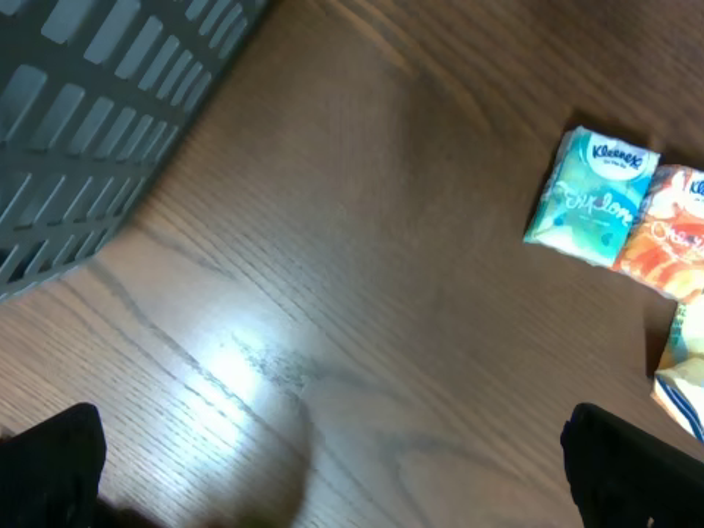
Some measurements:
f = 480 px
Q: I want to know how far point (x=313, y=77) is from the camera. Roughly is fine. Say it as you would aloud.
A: Thirty-one centimetres.
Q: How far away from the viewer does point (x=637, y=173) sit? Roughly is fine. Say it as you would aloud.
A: Twenty-nine centimetres.
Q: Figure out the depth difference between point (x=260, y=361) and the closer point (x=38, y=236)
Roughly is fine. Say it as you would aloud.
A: Twelve centimetres.
